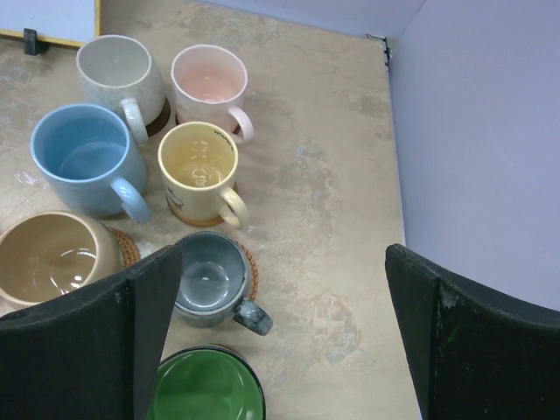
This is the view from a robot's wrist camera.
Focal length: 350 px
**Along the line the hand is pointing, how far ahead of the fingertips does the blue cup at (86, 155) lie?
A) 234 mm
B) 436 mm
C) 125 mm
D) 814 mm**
A)

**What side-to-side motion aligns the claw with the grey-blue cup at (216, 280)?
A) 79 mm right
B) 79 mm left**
B)

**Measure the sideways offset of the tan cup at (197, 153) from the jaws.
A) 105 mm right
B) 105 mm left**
B)

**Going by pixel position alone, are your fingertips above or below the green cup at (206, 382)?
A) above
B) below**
A)

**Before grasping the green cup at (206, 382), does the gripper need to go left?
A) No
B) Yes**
B)

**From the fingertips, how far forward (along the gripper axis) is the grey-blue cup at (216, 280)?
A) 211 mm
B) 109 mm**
B)

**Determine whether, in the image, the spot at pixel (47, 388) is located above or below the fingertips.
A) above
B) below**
B)

